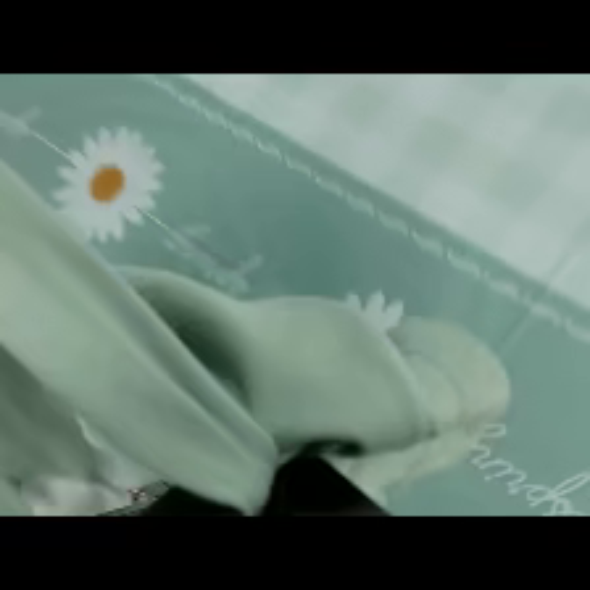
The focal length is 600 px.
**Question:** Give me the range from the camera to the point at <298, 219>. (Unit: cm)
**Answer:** Maybe 53.0cm.

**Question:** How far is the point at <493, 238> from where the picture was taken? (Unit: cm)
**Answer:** Somewhere near 48.6cm.

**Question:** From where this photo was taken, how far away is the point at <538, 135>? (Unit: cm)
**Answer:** Estimated at 49.0cm.

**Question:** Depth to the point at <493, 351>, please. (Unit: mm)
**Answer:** Depth: 473mm.

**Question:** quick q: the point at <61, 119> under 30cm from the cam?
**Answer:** No.

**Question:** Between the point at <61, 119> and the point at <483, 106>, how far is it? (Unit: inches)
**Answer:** Best guess: 15.8in.

